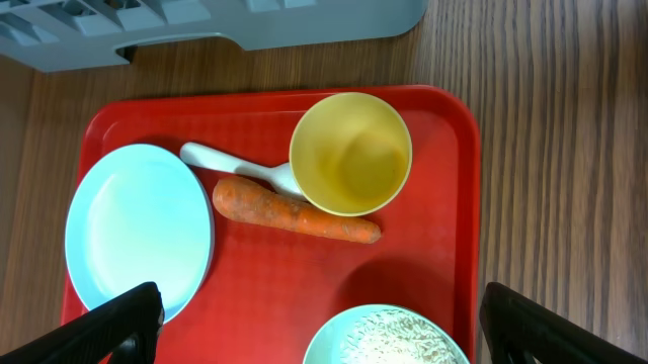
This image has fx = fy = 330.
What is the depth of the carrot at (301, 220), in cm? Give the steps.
True size ≈ 13.6 cm
Edge pixels: (213, 190), (366, 243)
Size in pixels = √((366 - 213)² + (243 - 190)²) = 162 px
Distance = focal length × true size / size in pixels = 330 × 13.6 / 162 = 27.7 cm
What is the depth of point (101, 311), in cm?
7.3
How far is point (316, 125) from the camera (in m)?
0.223
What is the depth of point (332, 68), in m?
0.300
